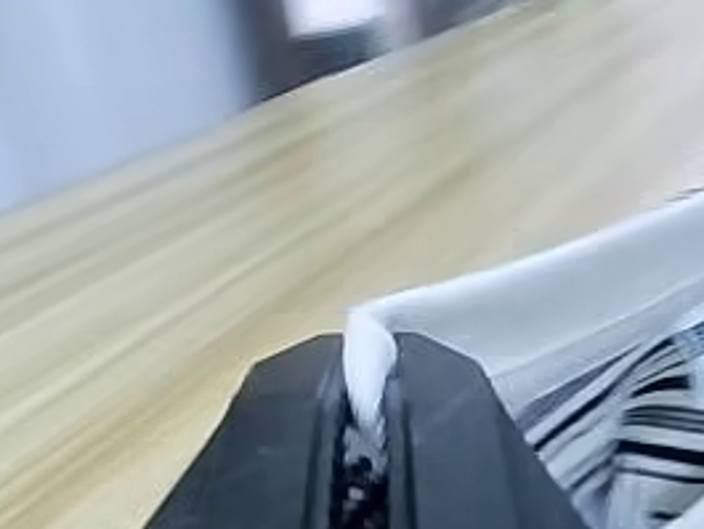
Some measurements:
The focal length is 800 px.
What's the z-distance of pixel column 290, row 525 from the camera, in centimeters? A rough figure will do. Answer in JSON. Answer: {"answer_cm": 6}
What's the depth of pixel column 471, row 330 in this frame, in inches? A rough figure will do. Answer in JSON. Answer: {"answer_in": 4}
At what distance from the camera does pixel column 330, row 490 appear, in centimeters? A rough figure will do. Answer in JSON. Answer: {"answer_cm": 7}
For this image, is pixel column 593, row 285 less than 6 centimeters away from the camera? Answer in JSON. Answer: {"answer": false}
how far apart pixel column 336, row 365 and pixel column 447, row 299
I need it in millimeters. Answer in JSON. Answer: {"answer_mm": 28}
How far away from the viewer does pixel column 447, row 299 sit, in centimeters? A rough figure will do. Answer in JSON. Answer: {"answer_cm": 11}
